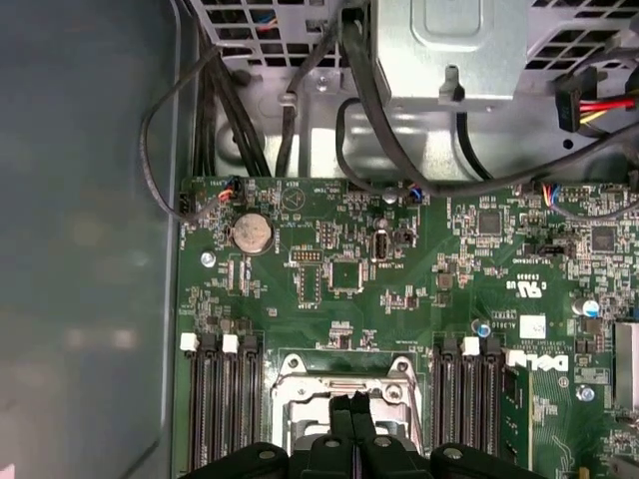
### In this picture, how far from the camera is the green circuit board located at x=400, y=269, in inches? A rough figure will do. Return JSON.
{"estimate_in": 8}

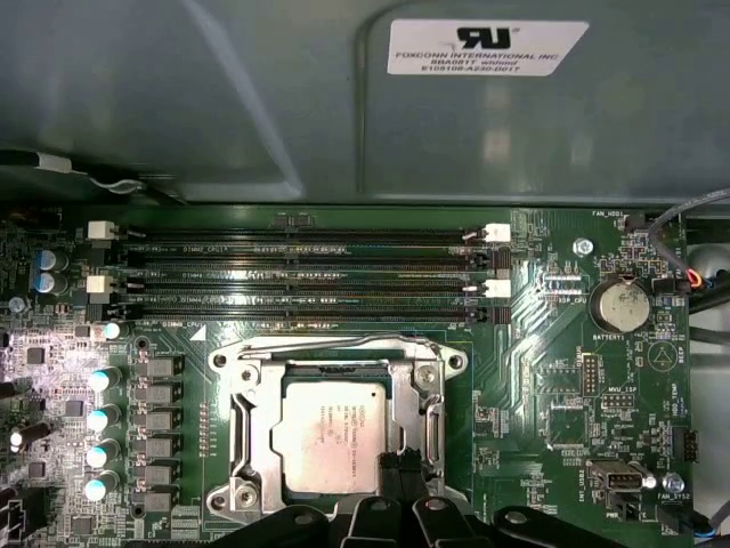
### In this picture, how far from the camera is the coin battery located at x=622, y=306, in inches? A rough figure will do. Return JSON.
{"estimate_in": 7}

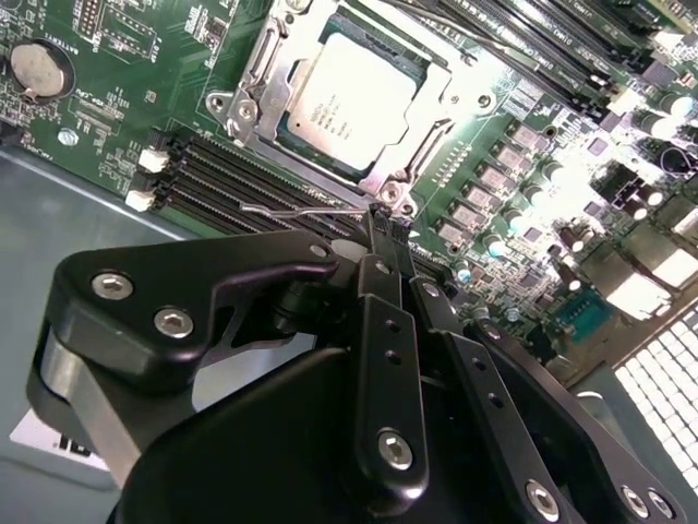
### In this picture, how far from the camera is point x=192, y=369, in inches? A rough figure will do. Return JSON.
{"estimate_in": 3}

